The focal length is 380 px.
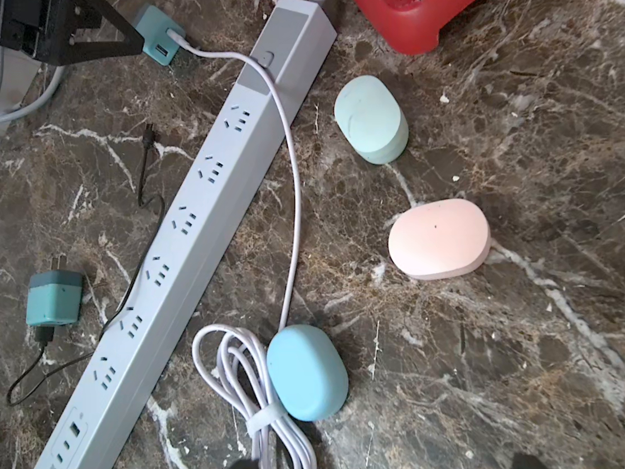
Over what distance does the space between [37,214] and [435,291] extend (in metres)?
0.480

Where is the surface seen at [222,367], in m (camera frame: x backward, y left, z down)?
(-0.284, 0.062, 0.092)

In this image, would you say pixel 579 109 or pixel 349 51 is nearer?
pixel 579 109

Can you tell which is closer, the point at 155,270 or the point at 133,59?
the point at 155,270

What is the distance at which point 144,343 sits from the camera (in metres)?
0.311

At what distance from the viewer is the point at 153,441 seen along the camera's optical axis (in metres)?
0.319

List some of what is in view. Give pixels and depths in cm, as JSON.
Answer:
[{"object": "mint earbud case", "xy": [370, 119], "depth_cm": 25.3}, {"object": "grey power strip", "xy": [175, 233], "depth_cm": 31.9}, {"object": "blue earbud case", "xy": [309, 373], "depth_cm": 22.6}, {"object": "red toaster", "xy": [395, 8], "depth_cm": 24.6}, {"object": "pink earbud case", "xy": [440, 242], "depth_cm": 20.3}]

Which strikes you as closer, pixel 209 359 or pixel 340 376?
pixel 340 376

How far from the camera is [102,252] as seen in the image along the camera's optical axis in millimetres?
419

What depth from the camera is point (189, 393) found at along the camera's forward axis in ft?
1.022

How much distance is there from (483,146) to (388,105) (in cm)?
6.7

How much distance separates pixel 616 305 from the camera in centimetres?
16.8

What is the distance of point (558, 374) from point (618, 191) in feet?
0.329

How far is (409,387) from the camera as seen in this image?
216mm

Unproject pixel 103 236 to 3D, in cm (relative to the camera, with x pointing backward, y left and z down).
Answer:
(-42.5, 20.3, 0.4)

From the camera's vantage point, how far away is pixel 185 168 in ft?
1.262

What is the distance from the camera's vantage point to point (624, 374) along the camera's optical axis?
158 millimetres

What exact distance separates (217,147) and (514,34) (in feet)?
0.755
